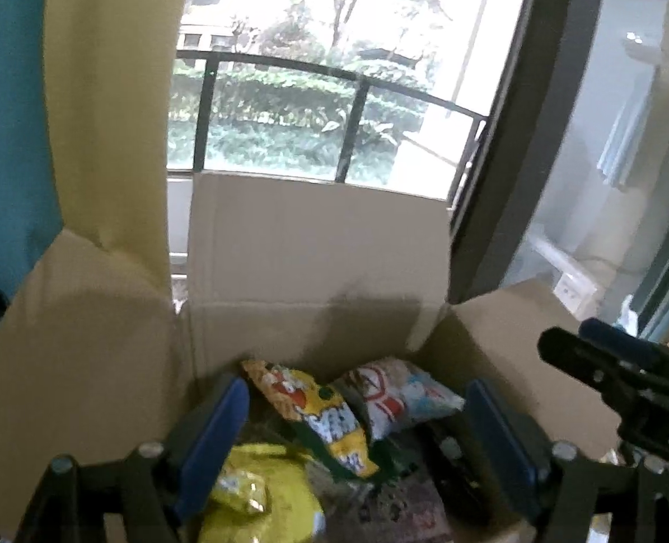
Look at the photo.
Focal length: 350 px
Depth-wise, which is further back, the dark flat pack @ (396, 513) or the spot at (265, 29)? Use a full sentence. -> Checking the dark flat pack @ (396, 513) against the spot at (265, 29), the farther from the camera turns out to be the spot at (265, 29).
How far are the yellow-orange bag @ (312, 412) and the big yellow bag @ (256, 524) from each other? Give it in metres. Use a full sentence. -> The big yellow bag @ (256, 524) lies at a distance from the yellow-orange bag @ (312, 412) of about 0.120 m.
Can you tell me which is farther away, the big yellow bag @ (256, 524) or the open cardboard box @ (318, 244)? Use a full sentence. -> Of the big yellow bag @ (256, 524) and the open cardboard box @ (318, 244), the more remote from the camera is the open cardboard box.
